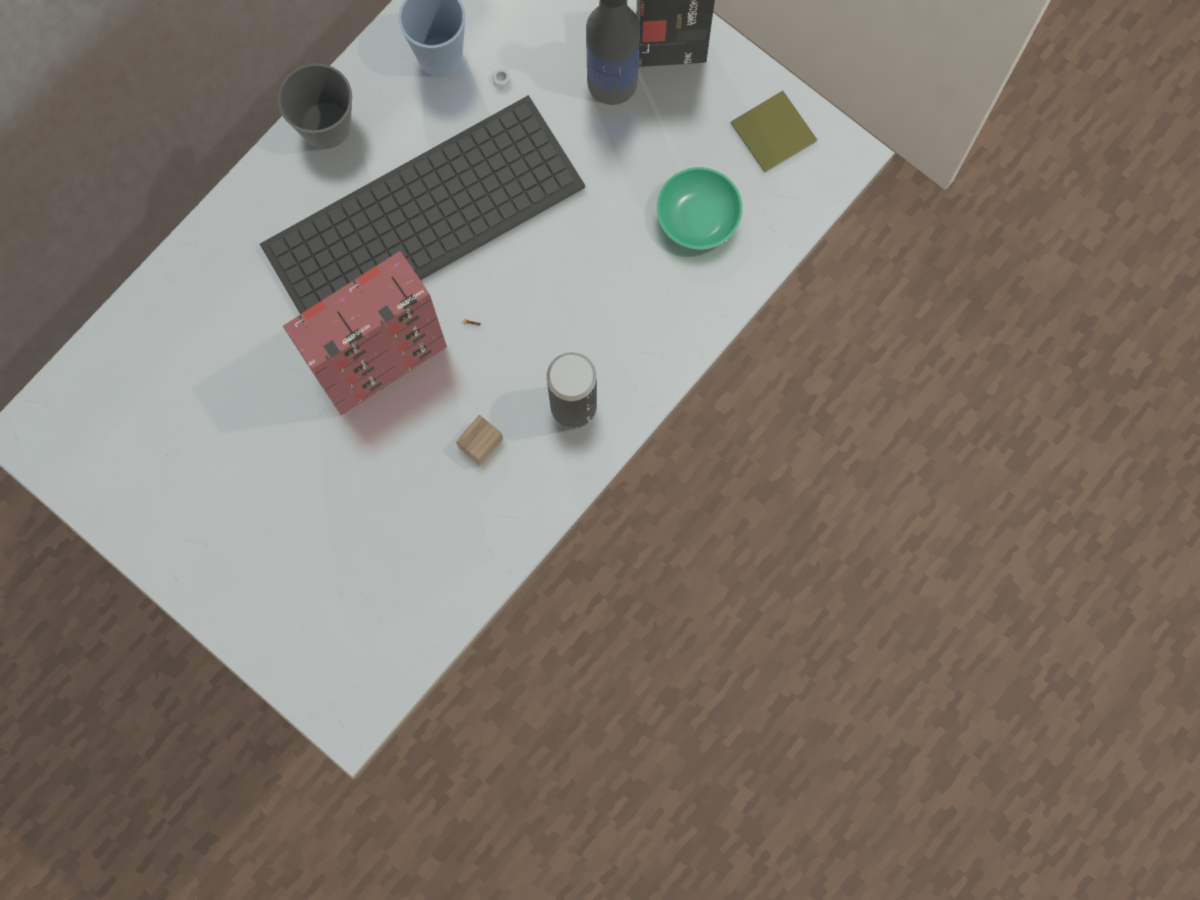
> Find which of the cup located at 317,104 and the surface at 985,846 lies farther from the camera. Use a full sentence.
In this photo, of the cup located at 317,104 and the surface at 985,846, the more distant one is the surface at 985,846.
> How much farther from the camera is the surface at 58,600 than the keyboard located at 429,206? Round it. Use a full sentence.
How much farther the surface at 58,600 is than the keyboard located at 429,206 from the camera: 0.6 m.
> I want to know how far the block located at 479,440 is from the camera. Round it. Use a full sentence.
The block located at 479,440 appears at a camera distance of 1.9 m.
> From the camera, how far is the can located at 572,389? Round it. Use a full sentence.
By my estimate, the can located at 572,389 is 1.8 m from the camera.
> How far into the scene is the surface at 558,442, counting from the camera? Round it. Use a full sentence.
The estimated depth of the surface at 558,442 from the camera is 1.9 m.
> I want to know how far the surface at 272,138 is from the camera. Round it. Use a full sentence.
The estimated depth of the surface at 272,138 from the camera is 2.0 m.
